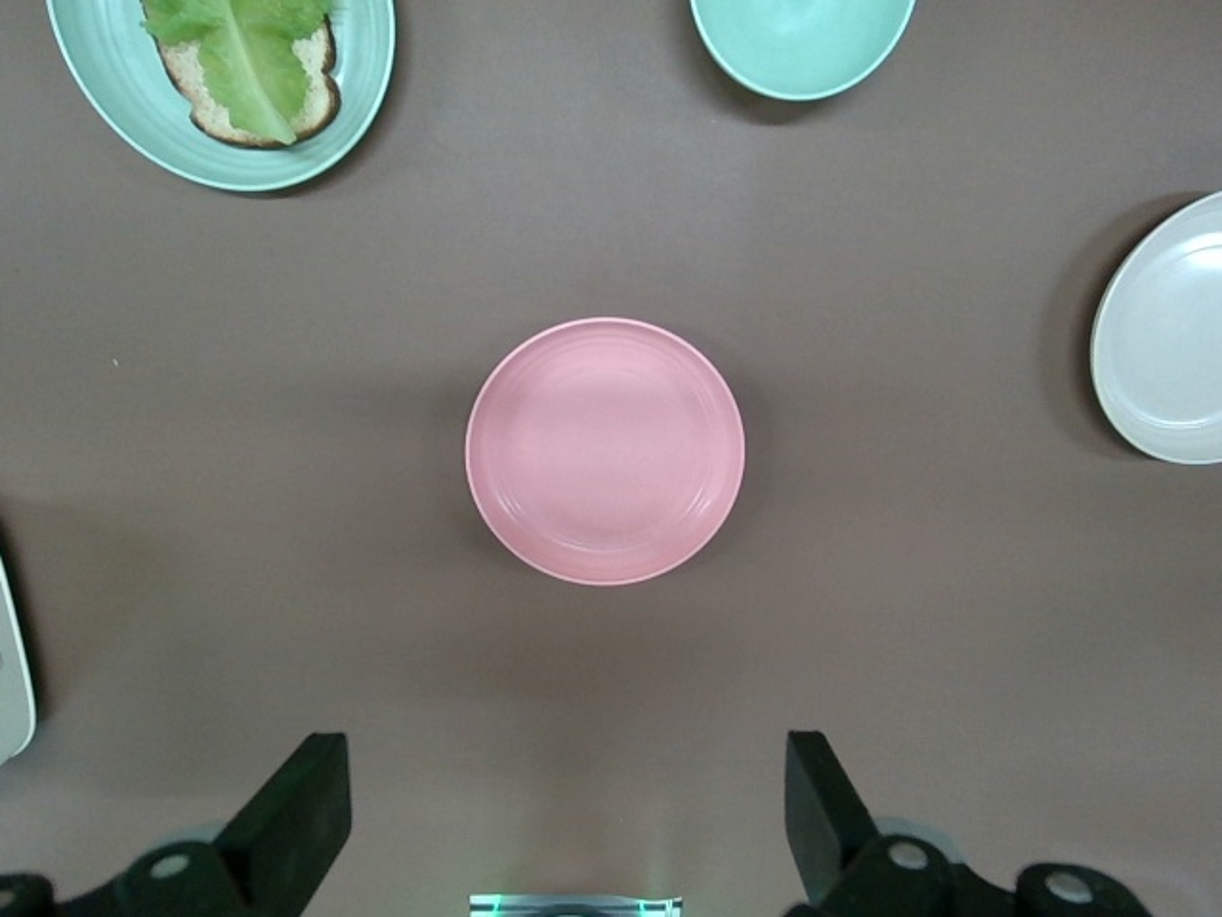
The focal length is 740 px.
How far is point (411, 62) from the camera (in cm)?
47.0
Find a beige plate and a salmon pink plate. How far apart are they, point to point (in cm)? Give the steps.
Beige plate: pixel (1165, 329), depth ≈ 53.2 cm
Salmon pink plate: pixel (606, 451), depth ≈ 55.1 cm
Difference across the image ≈ 41.6 cm
Depth difference = 55.1 − 53.2 = 1.9 cm
Distance = √(difference across the image² + depth difference²) = √(41.6² + 1.9²) = 41.6 cm
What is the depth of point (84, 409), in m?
0.526
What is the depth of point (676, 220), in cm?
50.5
